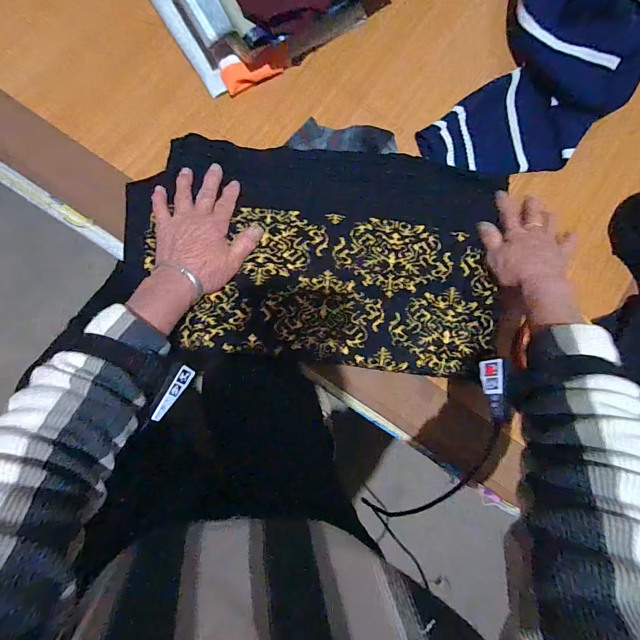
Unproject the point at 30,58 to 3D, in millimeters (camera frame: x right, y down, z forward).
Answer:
(-363, -327, 423)

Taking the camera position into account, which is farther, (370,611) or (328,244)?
(328,244)

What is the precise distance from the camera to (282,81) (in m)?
0.466

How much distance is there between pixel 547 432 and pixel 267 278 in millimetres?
314

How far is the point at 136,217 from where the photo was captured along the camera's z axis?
15.98 inches

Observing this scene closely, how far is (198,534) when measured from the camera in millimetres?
282

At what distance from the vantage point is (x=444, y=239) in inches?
17.88

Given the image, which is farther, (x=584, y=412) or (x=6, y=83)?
(x=6, y=83)

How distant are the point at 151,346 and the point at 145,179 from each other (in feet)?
0.774

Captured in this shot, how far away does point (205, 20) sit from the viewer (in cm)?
38.6

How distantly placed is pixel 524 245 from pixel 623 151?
10.70 inches

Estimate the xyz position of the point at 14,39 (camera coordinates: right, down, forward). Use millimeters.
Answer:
(-382, -351, 424)

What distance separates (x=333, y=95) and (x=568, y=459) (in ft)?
1.640

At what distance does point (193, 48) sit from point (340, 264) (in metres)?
0.343

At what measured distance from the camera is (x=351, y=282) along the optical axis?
41.8 centimetres

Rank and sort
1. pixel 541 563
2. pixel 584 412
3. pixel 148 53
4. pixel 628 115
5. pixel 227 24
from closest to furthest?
pixel 541 563 < pixel 584 412 < pixel 227 24 < pixel 148 53 < pixel 628 115

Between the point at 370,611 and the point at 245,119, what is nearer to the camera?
the point at 370,611

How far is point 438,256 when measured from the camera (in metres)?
0.449

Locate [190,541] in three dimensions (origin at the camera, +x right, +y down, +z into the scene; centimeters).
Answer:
(-10.5, 18.0, 27.5)

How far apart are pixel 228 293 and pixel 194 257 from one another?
2.19 inches

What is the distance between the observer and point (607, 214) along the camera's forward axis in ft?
1.640

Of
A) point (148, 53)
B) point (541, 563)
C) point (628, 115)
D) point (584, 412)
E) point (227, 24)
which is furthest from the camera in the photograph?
point (628, 115)

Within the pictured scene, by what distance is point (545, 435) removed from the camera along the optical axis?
276 mm
